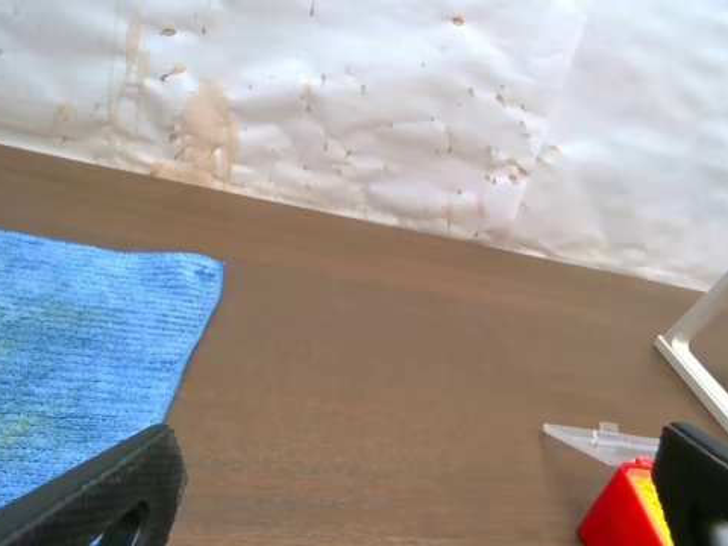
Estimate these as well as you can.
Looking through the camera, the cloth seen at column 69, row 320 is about 332 millimetres away.
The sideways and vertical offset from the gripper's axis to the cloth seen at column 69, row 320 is 244 millimetres left and 102 millimetres down.
